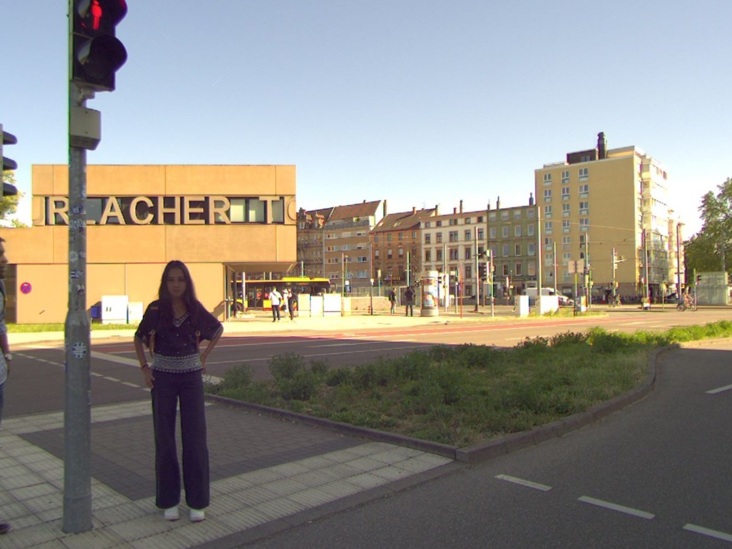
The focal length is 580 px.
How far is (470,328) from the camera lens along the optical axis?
912 inches

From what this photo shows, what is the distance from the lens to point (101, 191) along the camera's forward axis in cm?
2722

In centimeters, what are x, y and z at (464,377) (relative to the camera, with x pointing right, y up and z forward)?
(148, -152, 920)

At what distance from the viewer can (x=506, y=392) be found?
23.8 feet

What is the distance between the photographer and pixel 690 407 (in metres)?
7.87

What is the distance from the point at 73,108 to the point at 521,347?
10433 millimetres

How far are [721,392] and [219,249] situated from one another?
22.9m

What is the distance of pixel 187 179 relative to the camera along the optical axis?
2794 centimetres

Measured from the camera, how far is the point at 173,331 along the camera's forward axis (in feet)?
12.1

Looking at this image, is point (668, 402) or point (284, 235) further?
point (284, 235)

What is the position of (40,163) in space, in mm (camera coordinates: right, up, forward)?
(-15813, 5200, 26748)

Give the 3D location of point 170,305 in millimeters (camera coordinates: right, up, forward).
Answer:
(-1298, -199, 3739)

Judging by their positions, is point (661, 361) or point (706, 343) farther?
point (706, 343)

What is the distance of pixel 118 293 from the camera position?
26703 mm

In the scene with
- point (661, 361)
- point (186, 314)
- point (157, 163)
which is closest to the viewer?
point (186, 314)

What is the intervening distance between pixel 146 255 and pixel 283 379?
869 inches

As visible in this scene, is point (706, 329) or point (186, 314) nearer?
point (186, 314)

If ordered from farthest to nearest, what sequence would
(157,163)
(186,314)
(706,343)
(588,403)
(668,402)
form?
(157,163)
(706,343)
(668,402)
(588,403)
(186,314)

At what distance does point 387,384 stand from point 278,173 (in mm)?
21468

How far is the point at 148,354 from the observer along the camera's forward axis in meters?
3.64

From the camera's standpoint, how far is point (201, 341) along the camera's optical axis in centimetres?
392

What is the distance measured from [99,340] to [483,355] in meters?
10.3

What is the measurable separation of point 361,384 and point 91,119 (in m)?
5.91
